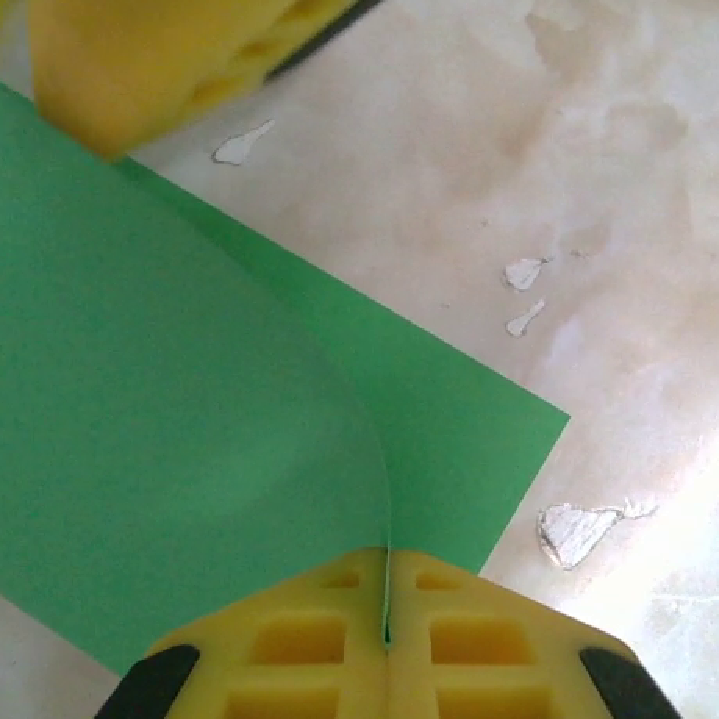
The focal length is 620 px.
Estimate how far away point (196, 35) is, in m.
0.082
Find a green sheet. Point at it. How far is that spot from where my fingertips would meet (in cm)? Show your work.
Where the fingertips would meet: at (388, 583), depth ≈ 9.4 cm
Green sheet: at (132, 446), depth ≈ 13.7 cm
Forward = object depth - fingertip depth = 13.7 - 9.4 = 4.3 cm
Right of the fingertips ≈ -5.7 cm
Down from the fingertips ≈ -1.5 cm
Straight-line distance = √(forward² + right² + down²) = √(4.3² + (-5.7)² + (-1.5)²) = 7.3 cm
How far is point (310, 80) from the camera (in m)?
0.145
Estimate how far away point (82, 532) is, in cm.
13.7
